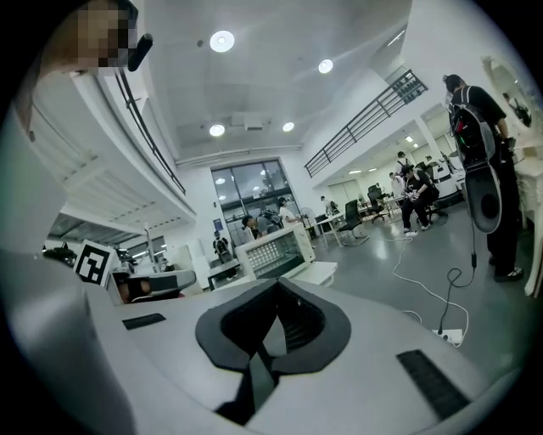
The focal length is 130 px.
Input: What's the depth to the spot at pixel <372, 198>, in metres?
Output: 3.175 metres.
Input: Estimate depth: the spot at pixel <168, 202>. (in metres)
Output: 2.289 metres.
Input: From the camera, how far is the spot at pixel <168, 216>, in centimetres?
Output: 314.0 centimetres.
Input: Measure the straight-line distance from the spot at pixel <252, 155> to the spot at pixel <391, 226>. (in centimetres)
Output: 568.1 centimetres.
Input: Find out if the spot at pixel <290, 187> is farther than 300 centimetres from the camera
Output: Yes.
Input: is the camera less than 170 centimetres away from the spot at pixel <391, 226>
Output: No.
